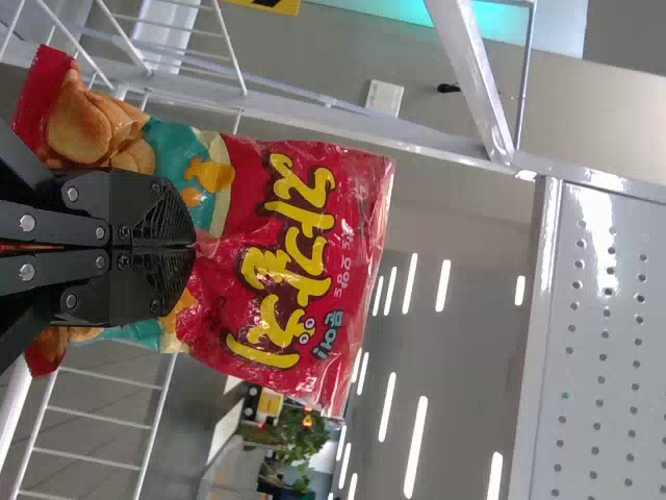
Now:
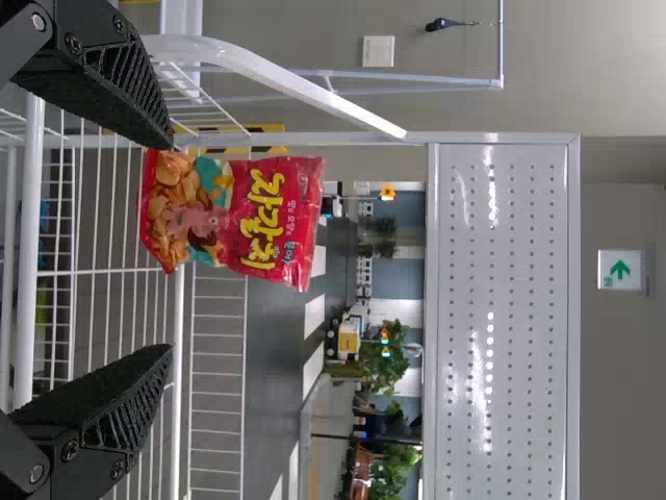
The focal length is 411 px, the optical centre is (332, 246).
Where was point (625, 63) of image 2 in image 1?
[630, 172]
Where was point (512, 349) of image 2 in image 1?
out of view
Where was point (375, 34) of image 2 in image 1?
[384, 81]
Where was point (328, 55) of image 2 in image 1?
[329, 89]
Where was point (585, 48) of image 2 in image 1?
[593, 148]
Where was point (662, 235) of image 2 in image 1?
hidden
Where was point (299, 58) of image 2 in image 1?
[296, 85]
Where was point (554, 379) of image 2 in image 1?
out of view
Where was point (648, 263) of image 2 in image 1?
hidden
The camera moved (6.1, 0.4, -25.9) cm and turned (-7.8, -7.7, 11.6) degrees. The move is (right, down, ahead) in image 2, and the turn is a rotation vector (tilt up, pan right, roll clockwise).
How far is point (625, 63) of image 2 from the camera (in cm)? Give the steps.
In image 1: (630, 172)
Lens distortion: small
Without the rotation = (630, 172) rotated by (7.8, 7.7, -11.6) degrees = (710, 24)
Shift in x = 710 - 625 = 85 px
Pixels from centre = 710 - 332 = 378 px
Depth = (focal length · move right - pixels from centre · move ahead) / shift = (411 · 6.1 - 378 · (-25.9)) / 85 = (2507.1 - (-9790.2)) / 85 = 12297.3 / 85 = 144.7 cm
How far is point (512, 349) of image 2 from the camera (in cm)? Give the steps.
In image 1: out of view, so can't triangulate
Depth by eye ≈ 52.2 cm
